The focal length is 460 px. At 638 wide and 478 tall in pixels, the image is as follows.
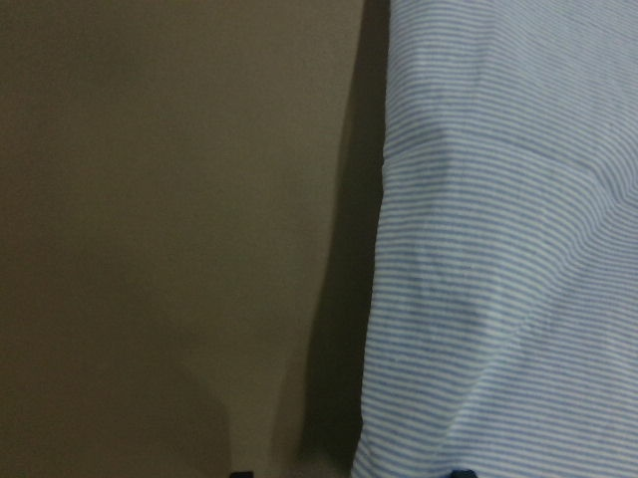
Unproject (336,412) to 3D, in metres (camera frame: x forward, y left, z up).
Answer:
(0.171, -0.006, -0.063)

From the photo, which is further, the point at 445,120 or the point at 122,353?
the point at 445,120

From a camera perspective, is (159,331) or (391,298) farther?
(391,298)

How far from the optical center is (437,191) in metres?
0.189

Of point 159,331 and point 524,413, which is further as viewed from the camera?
point 524,413

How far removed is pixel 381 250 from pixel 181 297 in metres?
0.081

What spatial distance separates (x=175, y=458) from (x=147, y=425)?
1.5 cm

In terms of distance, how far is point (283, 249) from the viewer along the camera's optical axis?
0.566 ft

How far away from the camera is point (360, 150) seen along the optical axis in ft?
0.604

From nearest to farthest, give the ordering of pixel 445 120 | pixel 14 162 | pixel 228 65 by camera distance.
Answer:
pixel 14 162 < pixel 228 65 < pixel 445 120

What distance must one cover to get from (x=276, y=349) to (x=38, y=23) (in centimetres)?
14.1

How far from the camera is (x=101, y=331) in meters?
0.155

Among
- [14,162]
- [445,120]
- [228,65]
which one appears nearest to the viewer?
[14,162]

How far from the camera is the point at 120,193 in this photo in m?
0.160

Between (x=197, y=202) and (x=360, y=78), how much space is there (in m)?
0.082

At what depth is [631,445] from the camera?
0.635 ft

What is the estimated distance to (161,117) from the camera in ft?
0.546

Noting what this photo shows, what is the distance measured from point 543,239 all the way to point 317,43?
121 mm

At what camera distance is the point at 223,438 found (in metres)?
0.161

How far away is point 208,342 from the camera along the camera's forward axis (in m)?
0.163

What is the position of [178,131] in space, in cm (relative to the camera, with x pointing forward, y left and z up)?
(16.8, 5.1, 4.0)

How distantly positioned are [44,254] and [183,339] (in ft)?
0.175

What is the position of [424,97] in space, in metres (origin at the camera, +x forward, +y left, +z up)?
(0.203, -0.046, 0.063)
